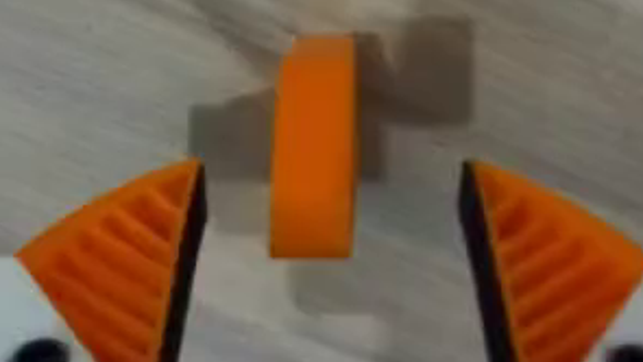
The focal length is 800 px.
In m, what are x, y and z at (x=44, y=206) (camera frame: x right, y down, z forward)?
(-0.099, 0.009, 0.286)

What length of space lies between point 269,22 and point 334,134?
0.254 feet

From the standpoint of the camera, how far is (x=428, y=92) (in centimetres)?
26.4

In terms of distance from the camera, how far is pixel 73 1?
0.260 meters

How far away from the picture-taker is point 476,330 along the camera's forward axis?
29.3cm

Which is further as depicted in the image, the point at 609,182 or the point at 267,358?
the point at 267,358

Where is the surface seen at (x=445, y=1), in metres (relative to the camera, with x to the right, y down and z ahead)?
(0.040, -0.058, 0.253)

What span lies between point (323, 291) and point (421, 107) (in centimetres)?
7.6

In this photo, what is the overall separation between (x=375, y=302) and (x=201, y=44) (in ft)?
0.364

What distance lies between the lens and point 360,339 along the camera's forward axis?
0.297m

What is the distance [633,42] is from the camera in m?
0.255

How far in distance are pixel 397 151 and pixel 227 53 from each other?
0.217ft

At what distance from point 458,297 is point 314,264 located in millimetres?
53

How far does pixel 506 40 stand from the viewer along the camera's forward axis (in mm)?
256

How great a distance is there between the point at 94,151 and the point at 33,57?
3.8 centimetres

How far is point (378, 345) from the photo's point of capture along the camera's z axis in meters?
0.297

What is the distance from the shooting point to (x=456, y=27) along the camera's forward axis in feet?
0.840

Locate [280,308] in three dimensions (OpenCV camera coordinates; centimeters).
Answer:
(-1.5, 4.7, 29.4)

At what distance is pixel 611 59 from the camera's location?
25.7 centimetres
